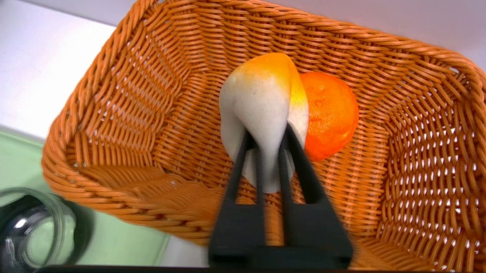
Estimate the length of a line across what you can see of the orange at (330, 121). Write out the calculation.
True size: about 6.2 cm
Endpoints: (328, 74), (333, 154)
Size in the image = sqrt((333 - 328)^2 + (154 - 74)^2) = 80 px
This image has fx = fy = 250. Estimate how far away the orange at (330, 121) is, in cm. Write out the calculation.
Distance from the camera = focal length * true size / size in the image = 250 * 6.2 / 80 = 19.4 cm
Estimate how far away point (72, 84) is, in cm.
28.1
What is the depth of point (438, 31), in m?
0.196
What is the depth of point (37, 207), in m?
0.203
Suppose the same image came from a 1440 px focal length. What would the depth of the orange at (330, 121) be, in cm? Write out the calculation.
Distance from the camera = focal length * true size / size in the image = 1440 * 6.2 / 80 = 111.6 cm
